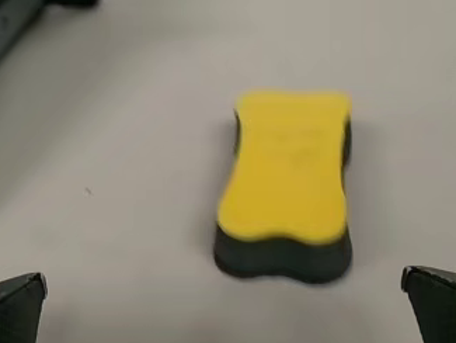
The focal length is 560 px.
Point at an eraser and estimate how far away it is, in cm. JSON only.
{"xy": [284, 186], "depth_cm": 14.5}
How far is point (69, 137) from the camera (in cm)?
18.7
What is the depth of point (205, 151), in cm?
17.7
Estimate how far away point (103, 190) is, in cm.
17.1
